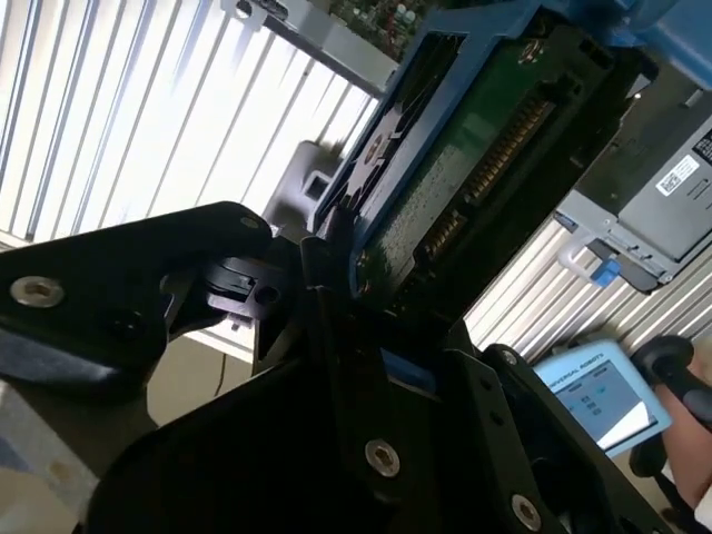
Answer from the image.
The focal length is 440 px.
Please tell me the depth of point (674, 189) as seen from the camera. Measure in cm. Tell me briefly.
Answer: The depth at point (674, 189) is 28.9 cm.
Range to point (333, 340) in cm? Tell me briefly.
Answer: Point (333, 340) appears at a camera distance of 8.6 cm.
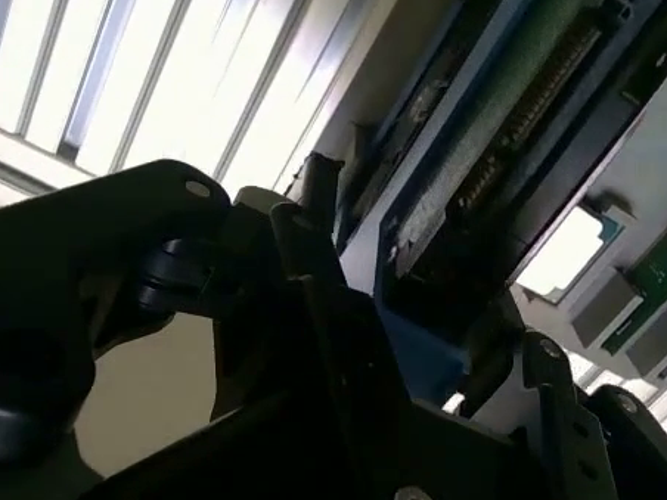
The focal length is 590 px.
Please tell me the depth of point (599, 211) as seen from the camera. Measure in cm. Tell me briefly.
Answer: The depth at point (599, 211) is 24.2 cm.
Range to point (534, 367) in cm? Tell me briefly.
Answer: Point (534, 367) appears at a camera distance of 10.9 cm.
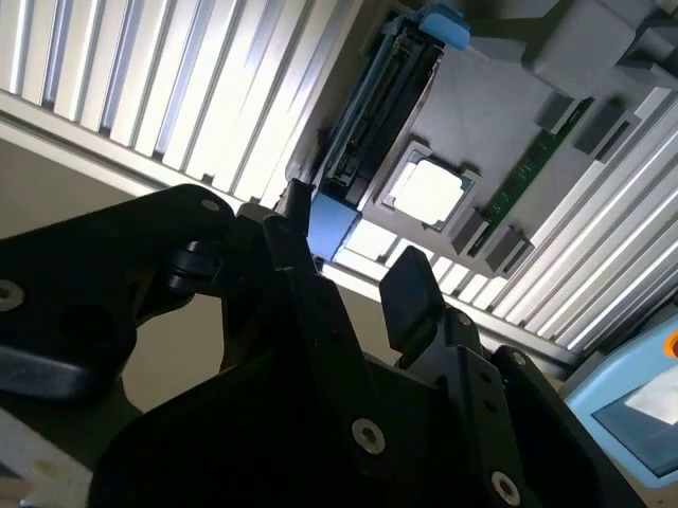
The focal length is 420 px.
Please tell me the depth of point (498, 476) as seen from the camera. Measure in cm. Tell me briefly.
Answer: The depth at point (498, 476) is 6.8 cm.
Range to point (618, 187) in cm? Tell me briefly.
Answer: Point (618, 187) appears at a camera distance of 32.6 cm.
